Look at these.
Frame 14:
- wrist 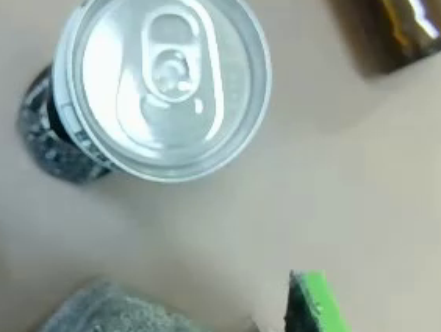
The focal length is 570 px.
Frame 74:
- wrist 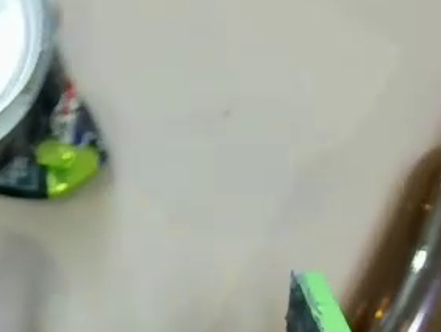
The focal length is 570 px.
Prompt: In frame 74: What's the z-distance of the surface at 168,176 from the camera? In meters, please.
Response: About 0.239 m.

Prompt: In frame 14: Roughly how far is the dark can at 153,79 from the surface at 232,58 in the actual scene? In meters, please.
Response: About 0.021 m.

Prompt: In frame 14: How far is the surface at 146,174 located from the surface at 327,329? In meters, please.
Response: About 0.056 m.

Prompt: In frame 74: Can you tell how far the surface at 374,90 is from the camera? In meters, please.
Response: About 0.263 m.

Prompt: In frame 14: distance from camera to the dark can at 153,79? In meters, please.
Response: About 0.135 m.

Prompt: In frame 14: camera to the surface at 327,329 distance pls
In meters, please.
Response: About 0.114 m.

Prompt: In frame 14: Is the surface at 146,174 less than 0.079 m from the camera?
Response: No.

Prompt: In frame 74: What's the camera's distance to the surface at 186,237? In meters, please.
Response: About 0.234 m.

